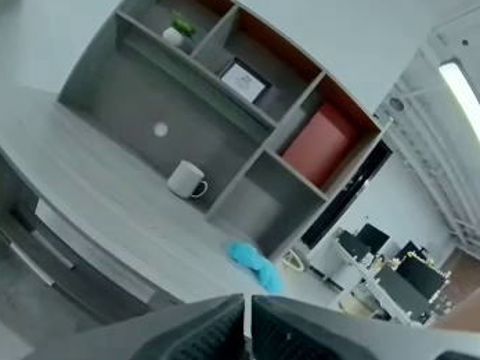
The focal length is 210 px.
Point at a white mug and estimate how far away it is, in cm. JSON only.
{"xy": [187, 179], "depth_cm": 60.9}
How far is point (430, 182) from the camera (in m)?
3.14
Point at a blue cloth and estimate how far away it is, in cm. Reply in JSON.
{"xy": [242, 252], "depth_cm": 52.0}
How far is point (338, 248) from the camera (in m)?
3.32
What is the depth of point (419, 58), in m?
1.53
